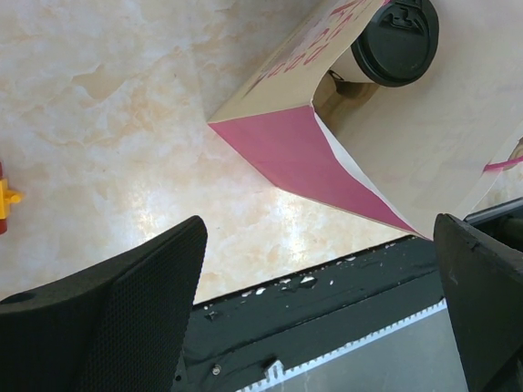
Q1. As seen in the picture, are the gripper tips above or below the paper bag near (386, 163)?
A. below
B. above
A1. A. below

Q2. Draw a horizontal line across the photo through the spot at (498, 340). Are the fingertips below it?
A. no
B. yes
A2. A. no

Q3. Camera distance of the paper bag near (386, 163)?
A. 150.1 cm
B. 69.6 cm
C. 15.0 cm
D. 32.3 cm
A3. D. 32.3 cm

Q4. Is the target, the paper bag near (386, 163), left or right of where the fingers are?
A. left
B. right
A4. B. right

